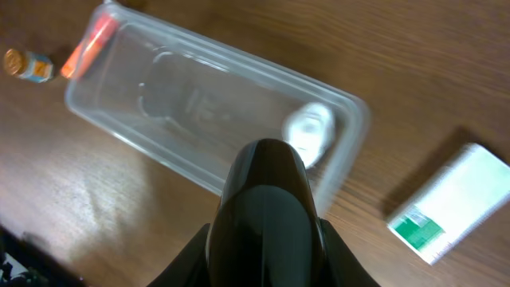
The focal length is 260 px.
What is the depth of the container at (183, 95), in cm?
36.4
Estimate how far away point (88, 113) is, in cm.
32.8
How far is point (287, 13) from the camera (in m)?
0.337
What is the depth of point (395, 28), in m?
0.300
